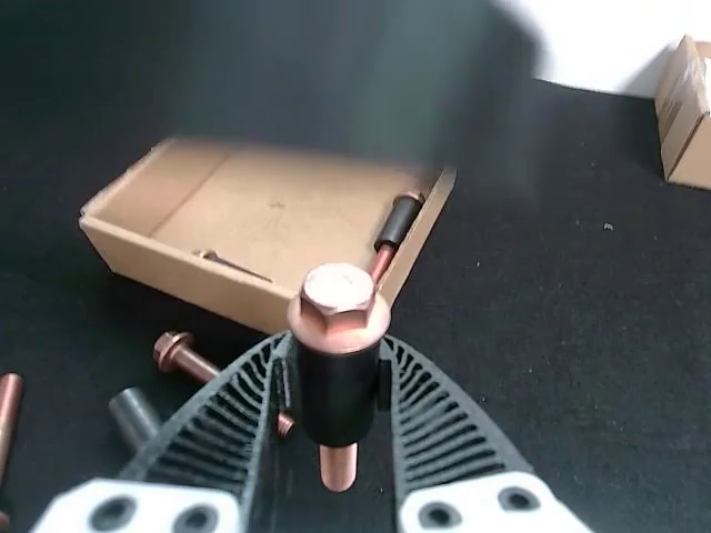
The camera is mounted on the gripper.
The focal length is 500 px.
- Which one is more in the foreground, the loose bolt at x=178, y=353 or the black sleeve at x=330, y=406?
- the black sleeve
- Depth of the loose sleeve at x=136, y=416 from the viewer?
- 20.9 centimetres
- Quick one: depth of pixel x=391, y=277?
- 25.1 centimetres
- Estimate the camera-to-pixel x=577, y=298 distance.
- 27.8 centimetres
